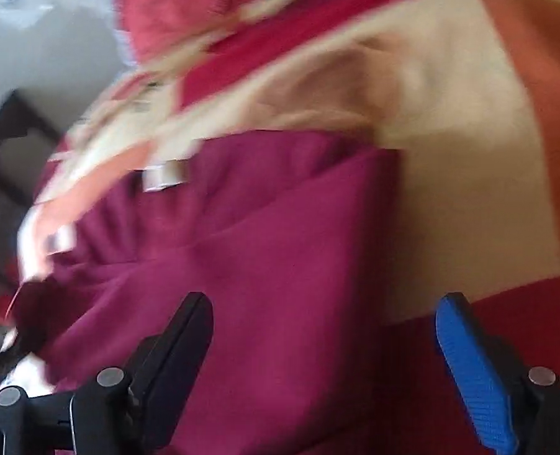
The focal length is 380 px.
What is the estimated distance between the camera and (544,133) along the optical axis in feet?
0.54

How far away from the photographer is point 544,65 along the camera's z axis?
0.17 meters

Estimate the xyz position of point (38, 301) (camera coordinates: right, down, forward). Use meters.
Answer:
(-0.257, 0.082, 0.343)

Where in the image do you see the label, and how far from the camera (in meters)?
(167, 174), 0.293 meters

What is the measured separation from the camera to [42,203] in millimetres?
553

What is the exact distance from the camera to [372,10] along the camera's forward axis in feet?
0.90

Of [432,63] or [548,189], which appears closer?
[548,189]

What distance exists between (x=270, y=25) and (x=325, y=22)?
0.278ft

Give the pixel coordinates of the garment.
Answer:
(252, 256)

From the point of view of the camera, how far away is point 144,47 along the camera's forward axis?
2.487 feet

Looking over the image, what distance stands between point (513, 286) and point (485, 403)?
0.11 meters

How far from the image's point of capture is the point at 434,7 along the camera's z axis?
0.23 meters

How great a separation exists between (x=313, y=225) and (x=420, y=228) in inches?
2.11

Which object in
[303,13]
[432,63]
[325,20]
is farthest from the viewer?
[303,13]

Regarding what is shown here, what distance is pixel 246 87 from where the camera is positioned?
1.037 feet

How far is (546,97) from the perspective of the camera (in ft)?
0.54

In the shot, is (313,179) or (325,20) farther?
(325,20)

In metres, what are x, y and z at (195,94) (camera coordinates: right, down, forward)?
(-0.090, -0.136, 0.374)

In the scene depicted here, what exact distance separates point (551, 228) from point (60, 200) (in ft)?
1.88
